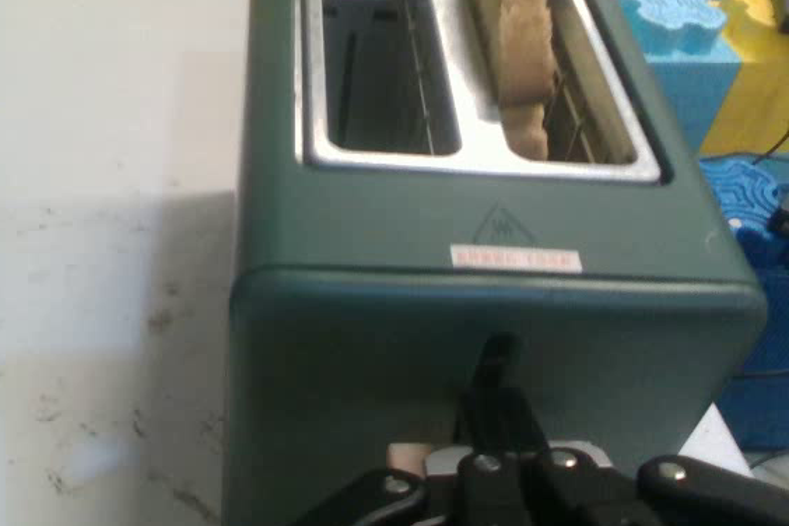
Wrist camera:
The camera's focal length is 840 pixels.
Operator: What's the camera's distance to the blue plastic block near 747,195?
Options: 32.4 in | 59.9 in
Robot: 32.4 in
